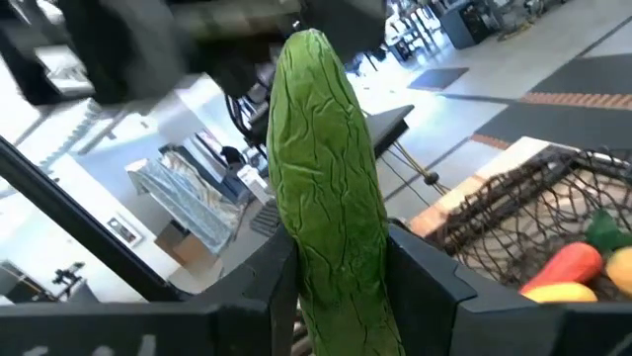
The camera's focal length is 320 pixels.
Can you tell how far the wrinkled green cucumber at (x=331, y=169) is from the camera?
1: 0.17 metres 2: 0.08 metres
2
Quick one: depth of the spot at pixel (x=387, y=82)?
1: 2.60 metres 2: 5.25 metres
2
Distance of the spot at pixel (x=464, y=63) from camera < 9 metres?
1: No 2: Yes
2
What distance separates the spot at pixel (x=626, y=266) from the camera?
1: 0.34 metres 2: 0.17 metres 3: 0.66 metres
1
